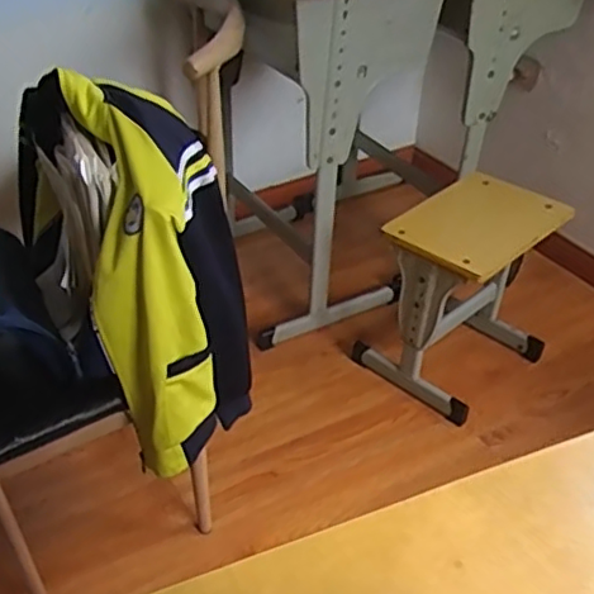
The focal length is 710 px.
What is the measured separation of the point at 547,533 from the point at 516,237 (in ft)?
3.475

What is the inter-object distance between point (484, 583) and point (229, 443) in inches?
43.46

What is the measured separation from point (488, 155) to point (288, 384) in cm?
86.0

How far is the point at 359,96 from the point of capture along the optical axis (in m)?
1.427

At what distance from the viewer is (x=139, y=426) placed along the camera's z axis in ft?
3.256

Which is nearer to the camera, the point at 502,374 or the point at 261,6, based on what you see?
the point at 261,6

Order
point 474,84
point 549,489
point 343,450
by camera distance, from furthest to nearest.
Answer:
1. point 474,84
2. point 343,450
3. point 549,489

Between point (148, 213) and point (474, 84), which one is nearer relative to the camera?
point (148, 213)

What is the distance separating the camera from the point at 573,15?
63.96 inches

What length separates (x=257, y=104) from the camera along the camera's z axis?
1.869m

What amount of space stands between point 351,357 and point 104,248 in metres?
0.899

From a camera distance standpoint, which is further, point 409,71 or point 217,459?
point 409,71

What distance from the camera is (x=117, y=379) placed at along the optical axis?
0.943 meters

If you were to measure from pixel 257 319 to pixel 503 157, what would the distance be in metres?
0.778

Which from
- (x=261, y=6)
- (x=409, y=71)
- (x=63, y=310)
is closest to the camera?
(x=63, y=310)

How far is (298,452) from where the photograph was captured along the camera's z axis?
4.689 feet

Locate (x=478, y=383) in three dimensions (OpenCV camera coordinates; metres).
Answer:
(0.402, 0.198, 1.590)

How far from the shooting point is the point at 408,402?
155.1cm

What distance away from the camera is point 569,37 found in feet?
5.658

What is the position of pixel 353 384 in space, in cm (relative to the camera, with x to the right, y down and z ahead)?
(12.8, 20.4, 161.0)

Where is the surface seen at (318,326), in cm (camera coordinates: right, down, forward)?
(5.0, 7.6, 172.4)

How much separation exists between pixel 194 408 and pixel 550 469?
0.645 metres

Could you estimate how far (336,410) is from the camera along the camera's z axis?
5.073 ft
